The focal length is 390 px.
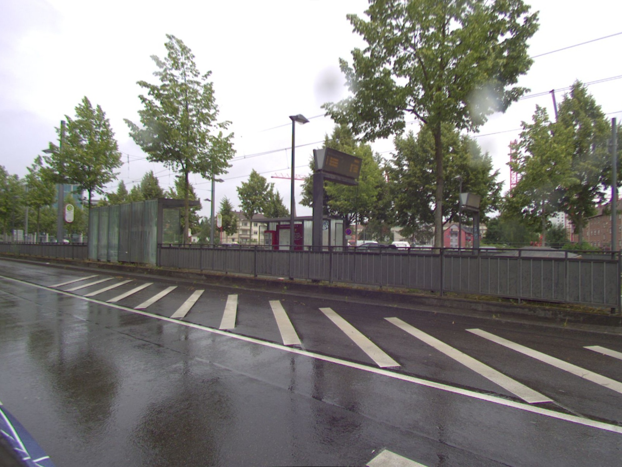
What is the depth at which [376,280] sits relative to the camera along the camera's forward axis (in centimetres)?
872

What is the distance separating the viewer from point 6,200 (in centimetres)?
3423

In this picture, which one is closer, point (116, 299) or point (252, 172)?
point (116, 299)

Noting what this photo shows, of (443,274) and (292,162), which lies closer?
(443,274)

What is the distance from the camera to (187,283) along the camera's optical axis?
12666 millimetres

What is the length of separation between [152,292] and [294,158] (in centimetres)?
551

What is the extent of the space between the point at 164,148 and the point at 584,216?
95.5ft

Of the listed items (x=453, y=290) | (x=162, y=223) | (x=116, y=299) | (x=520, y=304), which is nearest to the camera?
(x=520, y=304)

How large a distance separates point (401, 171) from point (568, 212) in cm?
1226

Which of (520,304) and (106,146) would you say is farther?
(106,146)

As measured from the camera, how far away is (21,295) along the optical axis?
10.8 meters

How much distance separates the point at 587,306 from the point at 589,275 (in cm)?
53

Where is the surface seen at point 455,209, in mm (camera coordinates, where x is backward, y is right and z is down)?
(-29775, 11114, -1787)

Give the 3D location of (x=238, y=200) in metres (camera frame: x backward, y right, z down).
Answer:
(-29.17, -5.39, -2.41)

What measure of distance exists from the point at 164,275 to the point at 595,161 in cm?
2547

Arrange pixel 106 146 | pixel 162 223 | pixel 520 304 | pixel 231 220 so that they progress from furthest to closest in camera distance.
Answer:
pixel 231 220, pixel 106 146, pixel 162 223, pixel 520 304

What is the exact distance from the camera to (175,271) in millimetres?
14127

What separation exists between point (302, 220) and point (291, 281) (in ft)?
47.4

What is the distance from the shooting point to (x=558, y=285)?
251 inches

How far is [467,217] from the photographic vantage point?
33.7 metres

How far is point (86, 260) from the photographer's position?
20180mm

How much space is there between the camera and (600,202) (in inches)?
1026

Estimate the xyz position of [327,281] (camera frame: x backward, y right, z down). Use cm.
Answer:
(-953, 40, 114)
